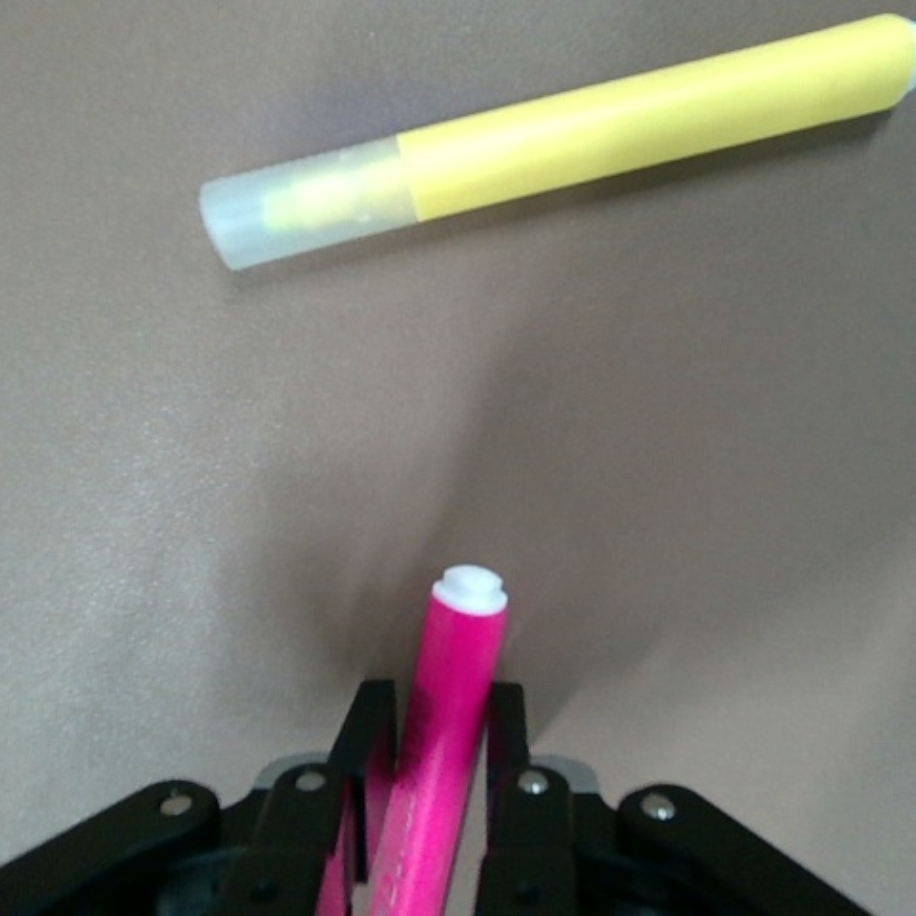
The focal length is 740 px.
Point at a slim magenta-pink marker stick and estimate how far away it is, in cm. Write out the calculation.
Pixel: (441, 733)
Edge pixels: (405, 737), (476, 752)
Span in pixels = √((476 - 405)² + (752 - 737)²) = 73 px
Physical span ≈ 1.5 cm
Distance = focal length × physical span / span in pixels = 740 × 1.5 / 73 = 15.2 cm
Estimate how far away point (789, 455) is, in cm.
15.3
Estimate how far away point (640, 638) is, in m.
0.16
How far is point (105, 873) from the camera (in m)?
0.10
